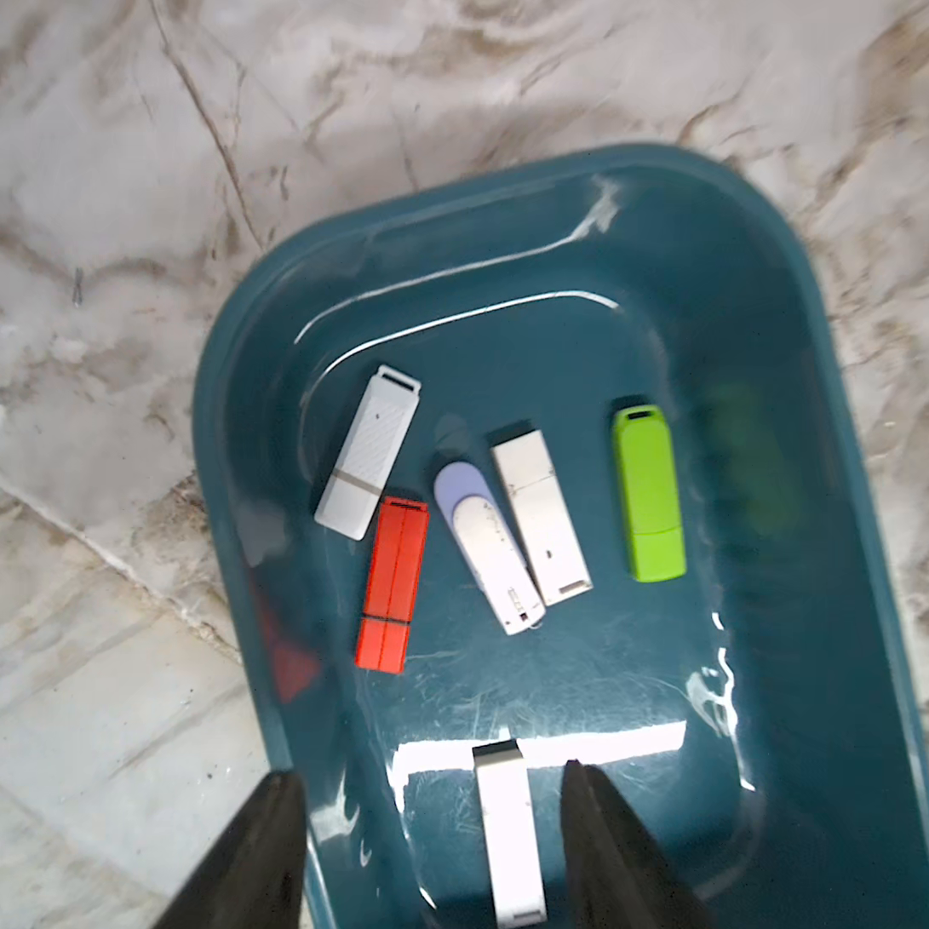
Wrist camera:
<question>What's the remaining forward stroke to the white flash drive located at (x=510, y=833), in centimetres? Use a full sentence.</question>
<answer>The approach depth from the fingertips to the white flash drive located at (x=510, y=833) is about 6.3 centimetres.</answer>
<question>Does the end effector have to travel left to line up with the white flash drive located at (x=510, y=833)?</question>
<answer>no</answer>
